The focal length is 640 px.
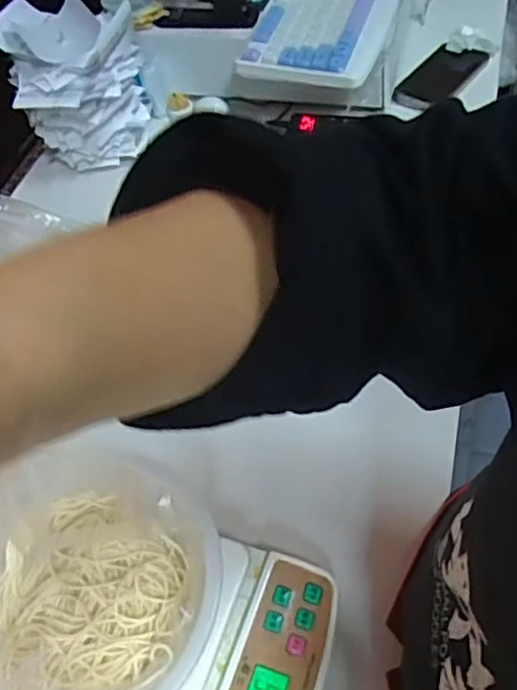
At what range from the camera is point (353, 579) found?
0.49 m

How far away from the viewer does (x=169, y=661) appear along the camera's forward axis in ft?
1.31

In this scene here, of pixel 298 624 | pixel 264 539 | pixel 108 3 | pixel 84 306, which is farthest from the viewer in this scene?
pixel 108 3

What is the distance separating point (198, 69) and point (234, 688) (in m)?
0.69

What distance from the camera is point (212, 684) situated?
1.452 ft

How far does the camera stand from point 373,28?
749mm

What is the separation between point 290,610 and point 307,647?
27 mm

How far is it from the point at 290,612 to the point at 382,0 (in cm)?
68.9

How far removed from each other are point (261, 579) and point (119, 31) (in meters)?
0.57

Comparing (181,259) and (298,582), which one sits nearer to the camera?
(181,259)

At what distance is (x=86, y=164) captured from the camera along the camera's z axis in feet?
2.63

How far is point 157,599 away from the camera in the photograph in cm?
43.8

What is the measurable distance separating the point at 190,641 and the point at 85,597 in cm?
7.7

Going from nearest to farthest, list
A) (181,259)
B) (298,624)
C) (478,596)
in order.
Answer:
1. (181,259)
2. (478,596)
3. (298,624)

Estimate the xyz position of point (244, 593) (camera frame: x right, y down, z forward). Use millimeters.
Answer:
(-9, 181, 473)

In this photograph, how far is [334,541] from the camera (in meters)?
0.52

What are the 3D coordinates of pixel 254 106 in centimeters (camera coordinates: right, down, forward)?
(-0.3, -31.4, 85.7)

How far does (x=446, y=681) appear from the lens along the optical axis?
319 millimetres

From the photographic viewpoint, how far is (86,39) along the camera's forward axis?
741 millimetres

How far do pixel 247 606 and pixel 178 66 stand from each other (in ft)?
2.12

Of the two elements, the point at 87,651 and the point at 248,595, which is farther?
the point at 248,595

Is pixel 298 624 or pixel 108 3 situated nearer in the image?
pixel 298 624

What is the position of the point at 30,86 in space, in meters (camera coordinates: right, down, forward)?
(-0.246, -0.283, 0.737)
